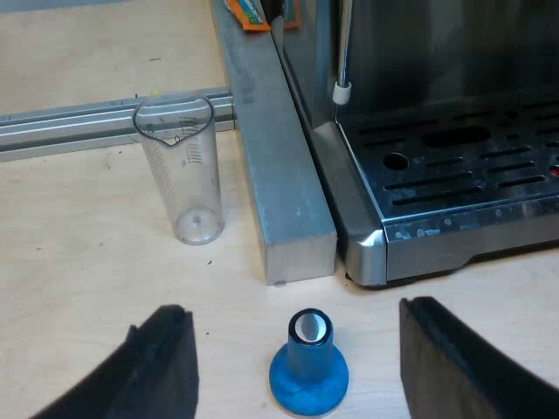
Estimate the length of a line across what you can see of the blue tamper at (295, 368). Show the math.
Actual span: about 4.9 cm
Edge pixels: (269, 378), (340, 352)
Span in pixels = sqrt((340 - 269)^2 + (378 - 352)^2) = 76 px
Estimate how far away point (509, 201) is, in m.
0.370
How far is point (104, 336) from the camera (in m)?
0.367
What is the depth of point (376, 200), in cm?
37.0
